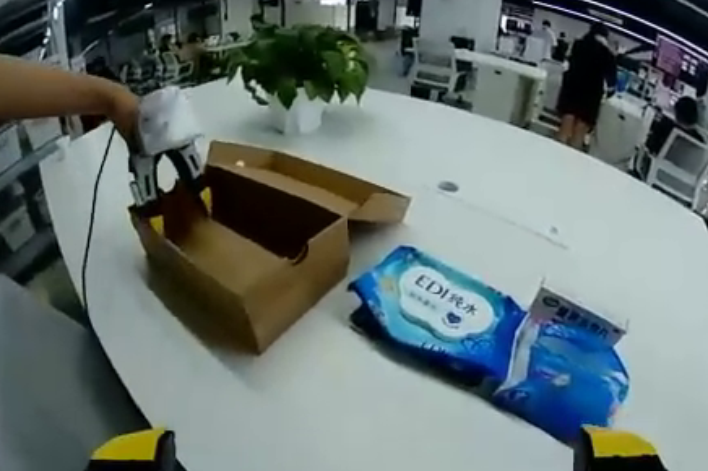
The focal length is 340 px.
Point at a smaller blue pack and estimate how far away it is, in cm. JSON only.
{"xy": [424, 307], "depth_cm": 35.2}
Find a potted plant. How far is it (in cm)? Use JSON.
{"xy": [294, 67], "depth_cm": 64.9}
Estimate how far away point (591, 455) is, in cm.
7.7
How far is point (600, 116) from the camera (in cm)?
213.1
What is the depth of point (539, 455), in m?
0.270
